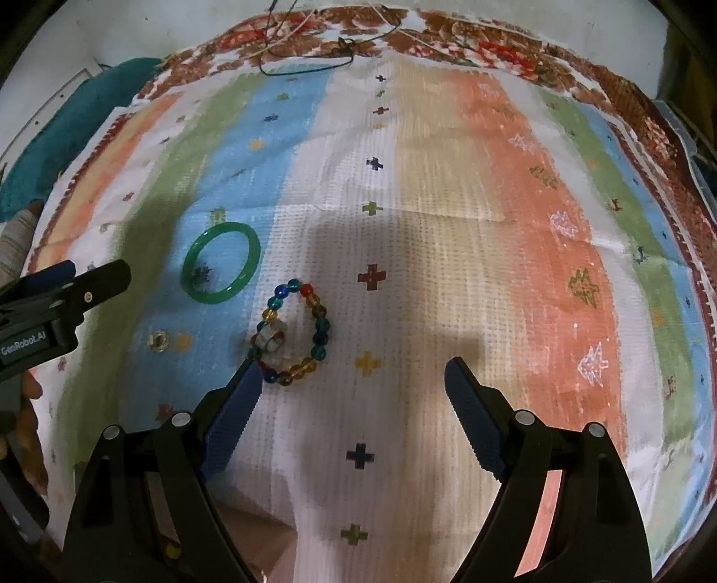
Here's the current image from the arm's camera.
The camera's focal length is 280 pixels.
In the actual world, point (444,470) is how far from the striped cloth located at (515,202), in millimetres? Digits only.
228

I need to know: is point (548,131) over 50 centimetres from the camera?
No

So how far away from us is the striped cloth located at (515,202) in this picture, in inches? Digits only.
8.5

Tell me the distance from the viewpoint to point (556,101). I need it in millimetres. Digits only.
333

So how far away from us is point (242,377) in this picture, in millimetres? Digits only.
97

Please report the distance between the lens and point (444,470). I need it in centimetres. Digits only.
13.4

